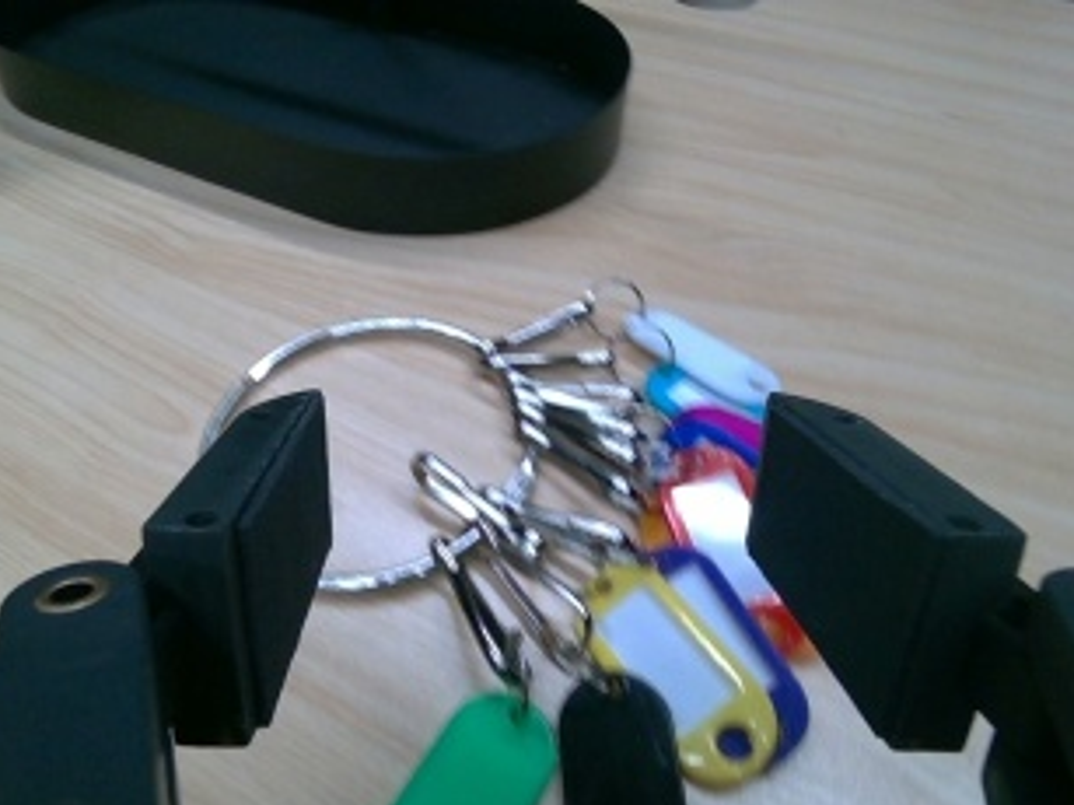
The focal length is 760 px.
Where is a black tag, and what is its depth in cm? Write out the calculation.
Pixel: (620, 761)
Edge pixels: (561, 765), (676, 755)
Apparent size = √((676 − 561)² + (765 − 755)²) = 115 px
Actual size ≈ 2.1 cm
Depth = focal length × actual size ÷ apparent size = 760 × 2.1 ÷ 115 = 13.9 cm
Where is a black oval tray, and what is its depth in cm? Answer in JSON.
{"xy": [404, 117], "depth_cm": 30.9}
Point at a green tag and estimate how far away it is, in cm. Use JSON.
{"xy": [470, 796], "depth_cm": 13.5}
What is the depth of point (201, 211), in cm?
26.6
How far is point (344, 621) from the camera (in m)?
0.16
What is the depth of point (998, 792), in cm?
6.7
